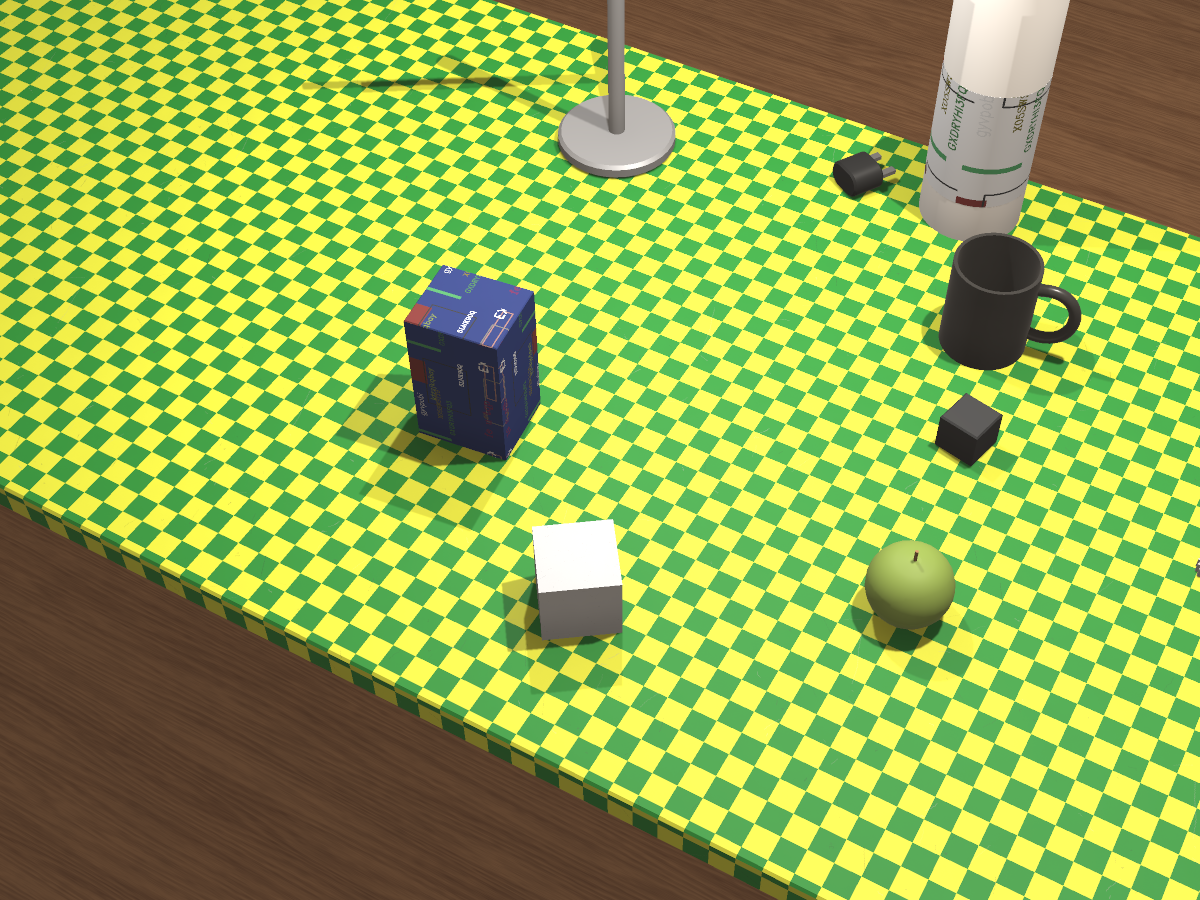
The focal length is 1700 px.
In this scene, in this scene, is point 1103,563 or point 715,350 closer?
point 1103,563

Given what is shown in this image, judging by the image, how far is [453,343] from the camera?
4.065 ft

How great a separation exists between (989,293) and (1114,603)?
0.841 ft

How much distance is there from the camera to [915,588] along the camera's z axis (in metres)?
1.172

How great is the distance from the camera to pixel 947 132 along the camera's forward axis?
4.616 ft

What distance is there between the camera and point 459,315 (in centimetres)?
124.6

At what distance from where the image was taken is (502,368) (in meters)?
1.248

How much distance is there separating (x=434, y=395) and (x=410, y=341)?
55 mm

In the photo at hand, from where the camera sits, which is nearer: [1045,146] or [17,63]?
[17,63]

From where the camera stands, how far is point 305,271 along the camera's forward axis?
146.0 centimetres

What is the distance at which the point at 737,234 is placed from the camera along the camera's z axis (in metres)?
1.483

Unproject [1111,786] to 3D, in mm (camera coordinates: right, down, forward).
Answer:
(339, 223, 1130)

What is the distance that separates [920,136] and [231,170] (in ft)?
4.680

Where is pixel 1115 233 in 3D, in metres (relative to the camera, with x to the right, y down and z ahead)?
(0.447, -0.188, 1.478)

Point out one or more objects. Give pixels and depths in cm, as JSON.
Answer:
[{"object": "mug", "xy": [994, 316], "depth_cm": 132.9}, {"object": "cube", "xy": [578, 579], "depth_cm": 117.4}]

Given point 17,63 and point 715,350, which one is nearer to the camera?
point 715,350

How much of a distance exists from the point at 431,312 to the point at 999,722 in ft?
1.628

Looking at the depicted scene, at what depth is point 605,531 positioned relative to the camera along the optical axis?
1.201 m
